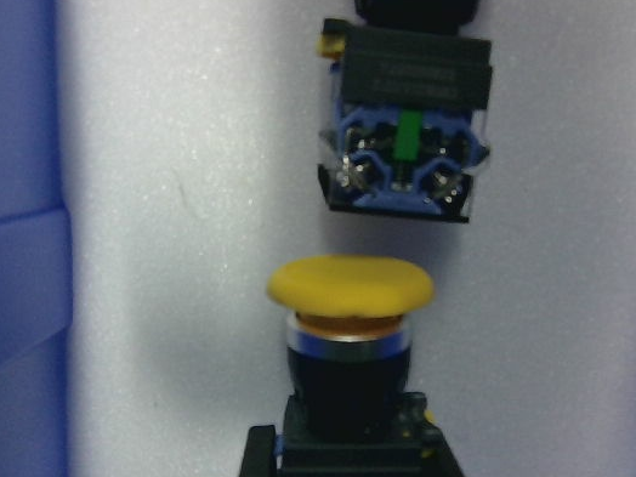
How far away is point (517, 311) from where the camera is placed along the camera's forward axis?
0.16 m

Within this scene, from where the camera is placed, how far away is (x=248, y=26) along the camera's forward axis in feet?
0.49

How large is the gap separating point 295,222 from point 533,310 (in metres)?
0.07

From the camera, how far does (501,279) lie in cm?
16.1

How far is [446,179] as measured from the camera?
0.421ft

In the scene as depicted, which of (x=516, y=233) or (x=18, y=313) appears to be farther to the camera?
(x=516, y=233)

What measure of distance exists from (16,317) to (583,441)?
16.2 cm

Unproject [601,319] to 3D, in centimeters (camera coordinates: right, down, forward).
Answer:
(8.2, 2.4, 16.4)

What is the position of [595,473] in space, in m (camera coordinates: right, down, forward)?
(0.085, 0.072, 0.171)

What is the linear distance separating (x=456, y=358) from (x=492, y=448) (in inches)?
1.23

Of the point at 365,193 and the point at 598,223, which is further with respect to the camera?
the point at 598,223

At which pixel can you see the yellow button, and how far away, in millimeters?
[351,285], 129 millimeters

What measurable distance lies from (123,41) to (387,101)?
7.4 cm

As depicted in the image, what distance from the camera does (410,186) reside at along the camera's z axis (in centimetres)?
12.7

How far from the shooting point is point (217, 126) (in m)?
0.15

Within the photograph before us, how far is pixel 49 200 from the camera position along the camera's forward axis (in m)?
0.14

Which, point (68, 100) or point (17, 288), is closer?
point (17, 288)

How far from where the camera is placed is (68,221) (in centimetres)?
15.3
